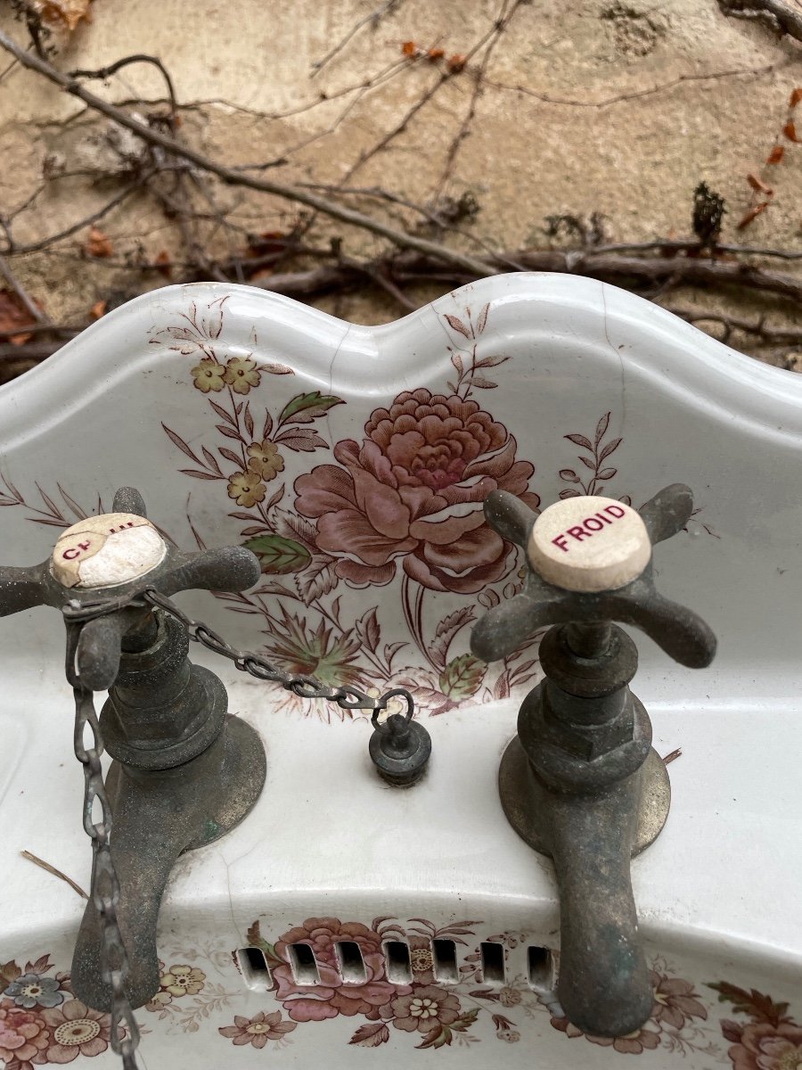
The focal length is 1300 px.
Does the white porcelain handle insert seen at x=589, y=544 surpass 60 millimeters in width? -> no
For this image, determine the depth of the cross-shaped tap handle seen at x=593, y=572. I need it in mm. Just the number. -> 303
